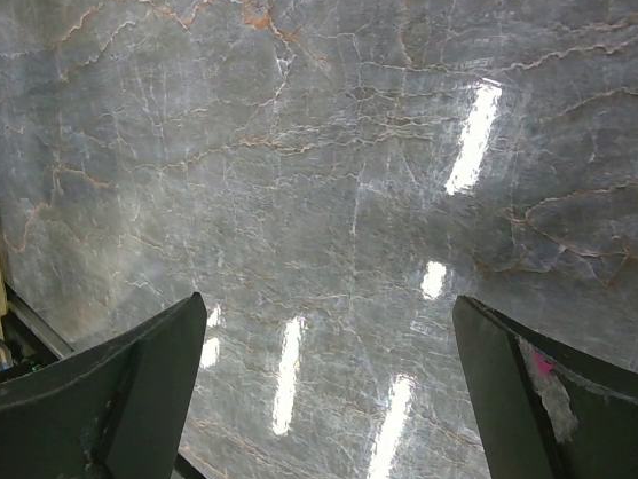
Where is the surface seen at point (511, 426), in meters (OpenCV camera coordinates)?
(0.045, 0.044, 0.102)

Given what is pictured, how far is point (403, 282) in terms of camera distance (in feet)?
0.571

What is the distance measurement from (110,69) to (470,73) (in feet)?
0.698

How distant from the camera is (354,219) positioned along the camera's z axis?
0.594 ft

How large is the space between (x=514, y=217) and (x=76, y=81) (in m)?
0.278

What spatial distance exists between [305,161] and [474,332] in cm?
10.0

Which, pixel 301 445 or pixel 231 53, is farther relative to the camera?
pixel 301 445

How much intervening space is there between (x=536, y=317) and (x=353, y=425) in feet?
0.350

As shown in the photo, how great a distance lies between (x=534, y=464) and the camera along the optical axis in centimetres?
9.0

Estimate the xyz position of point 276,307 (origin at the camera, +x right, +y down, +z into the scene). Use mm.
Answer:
(-21, 34, 223)

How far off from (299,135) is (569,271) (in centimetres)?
11.4

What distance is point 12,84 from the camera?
0.349 meters

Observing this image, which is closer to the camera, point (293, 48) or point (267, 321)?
point (293, 48)

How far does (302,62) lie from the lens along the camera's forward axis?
0.177m

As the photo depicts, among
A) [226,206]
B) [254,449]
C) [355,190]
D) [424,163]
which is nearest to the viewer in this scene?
[424,163]

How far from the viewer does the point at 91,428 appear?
3.17 inches

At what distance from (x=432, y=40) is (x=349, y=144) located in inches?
1.87

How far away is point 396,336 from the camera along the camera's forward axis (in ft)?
0.598

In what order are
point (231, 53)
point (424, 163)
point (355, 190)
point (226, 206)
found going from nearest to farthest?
1. point (424, 163)
2. point (355, 190)
3. point (231, 53)
4. point (226, 206)

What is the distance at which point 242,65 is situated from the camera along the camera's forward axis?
19.8 cm

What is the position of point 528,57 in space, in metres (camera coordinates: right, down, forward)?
(0.061, -0.053, 0.128)

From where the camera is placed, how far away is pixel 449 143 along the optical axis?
0.489ft

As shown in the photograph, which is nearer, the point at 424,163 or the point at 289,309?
the point at 424,163
